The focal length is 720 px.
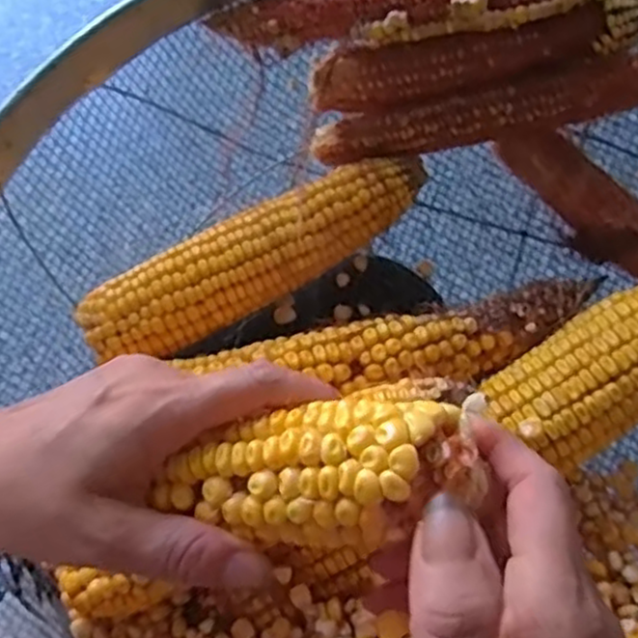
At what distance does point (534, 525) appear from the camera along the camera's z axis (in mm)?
208

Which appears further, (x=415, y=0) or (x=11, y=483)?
(x=415, y=0)

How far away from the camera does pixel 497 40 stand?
34.5 centimetres

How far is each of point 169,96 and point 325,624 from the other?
0.884ft

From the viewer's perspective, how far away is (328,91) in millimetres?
369

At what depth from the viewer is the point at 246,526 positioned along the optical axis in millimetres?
238

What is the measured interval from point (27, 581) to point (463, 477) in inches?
9.48

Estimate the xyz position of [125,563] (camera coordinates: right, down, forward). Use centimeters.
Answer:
(-6.1, 7.8, 22.8)

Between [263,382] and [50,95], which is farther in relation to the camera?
[50,95]

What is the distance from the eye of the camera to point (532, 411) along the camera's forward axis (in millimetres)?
317

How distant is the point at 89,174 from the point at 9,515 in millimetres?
201

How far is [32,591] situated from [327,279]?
0.711ft

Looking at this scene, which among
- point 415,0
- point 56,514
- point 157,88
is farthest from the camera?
point 157,88

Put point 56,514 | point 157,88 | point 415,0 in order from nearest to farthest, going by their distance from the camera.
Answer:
point 56,514 → point 415,0 → point 157,88

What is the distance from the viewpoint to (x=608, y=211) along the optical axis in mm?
350

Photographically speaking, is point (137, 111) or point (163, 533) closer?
point (163, 533)

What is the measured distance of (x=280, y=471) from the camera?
23.2cm

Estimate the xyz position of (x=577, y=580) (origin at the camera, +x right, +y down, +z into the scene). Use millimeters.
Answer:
(71, 72, 199)

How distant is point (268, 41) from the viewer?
354 millimetres

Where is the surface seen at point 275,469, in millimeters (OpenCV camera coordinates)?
(-14, 49, 232)

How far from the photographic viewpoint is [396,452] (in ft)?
0.71

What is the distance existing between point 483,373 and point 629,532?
9.9cm

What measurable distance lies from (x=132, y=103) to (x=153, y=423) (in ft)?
0.68
